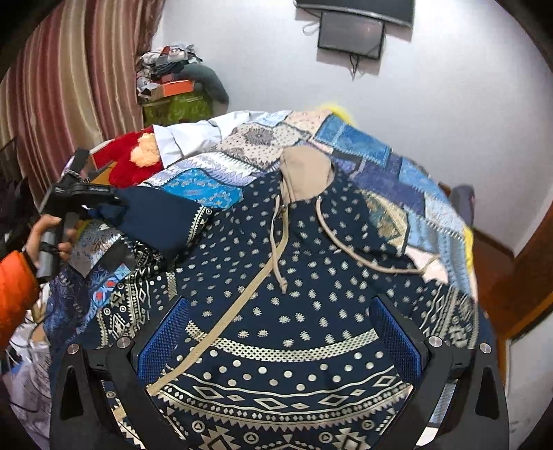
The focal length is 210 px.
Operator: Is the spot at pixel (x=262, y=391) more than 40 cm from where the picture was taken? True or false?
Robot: false
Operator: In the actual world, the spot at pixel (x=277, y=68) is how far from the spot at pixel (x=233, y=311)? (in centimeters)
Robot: roughly 160.0 cm
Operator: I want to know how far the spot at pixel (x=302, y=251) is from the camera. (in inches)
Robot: roughly 12.7 in
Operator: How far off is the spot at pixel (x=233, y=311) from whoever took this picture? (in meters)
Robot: roughly 0.248 m
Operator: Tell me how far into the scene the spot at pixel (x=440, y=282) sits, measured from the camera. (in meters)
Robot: roughly 0.251 m
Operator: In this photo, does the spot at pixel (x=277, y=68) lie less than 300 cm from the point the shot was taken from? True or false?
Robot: true
